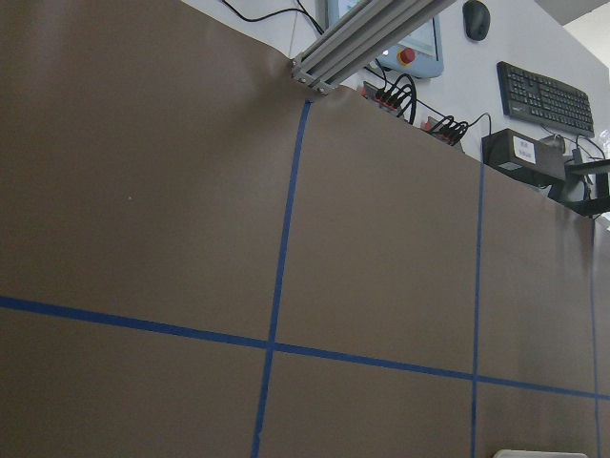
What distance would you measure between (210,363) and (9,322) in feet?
0.675

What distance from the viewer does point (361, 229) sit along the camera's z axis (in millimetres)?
663

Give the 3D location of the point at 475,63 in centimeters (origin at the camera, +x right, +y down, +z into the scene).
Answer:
(42.0, -41.3, 109.2)

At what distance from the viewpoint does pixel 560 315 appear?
2.994 feet

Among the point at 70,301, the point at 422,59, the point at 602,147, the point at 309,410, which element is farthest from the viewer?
the point at 602,147

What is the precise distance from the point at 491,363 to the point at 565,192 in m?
0.574

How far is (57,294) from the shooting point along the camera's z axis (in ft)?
1.446

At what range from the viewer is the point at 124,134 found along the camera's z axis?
50.0 centimetres

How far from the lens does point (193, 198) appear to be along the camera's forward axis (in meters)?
0.532

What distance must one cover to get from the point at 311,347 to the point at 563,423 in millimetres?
611

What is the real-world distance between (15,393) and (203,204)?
0.267m

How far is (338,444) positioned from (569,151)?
3.612 feet

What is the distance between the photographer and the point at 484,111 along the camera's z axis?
108.0cm

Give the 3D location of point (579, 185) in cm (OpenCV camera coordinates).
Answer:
(71.6, -11.8, 115.0)

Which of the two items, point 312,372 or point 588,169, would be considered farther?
point 588,169

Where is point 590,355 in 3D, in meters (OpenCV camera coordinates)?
(0.615, 0.268, 0.950)

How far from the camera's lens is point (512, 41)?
1.207 metres

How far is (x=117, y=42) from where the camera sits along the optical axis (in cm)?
51.2

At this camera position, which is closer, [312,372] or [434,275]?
[312,372]

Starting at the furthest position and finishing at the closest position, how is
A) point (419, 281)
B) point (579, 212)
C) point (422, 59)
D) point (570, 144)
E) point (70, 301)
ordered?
1. point (570, 144)
2. point (579, 212)
3. point (422, 59)
4. point (419, 281)
5. point (70, 301)

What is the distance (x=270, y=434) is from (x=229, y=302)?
0.167 meters

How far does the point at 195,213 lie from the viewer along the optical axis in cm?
53.0
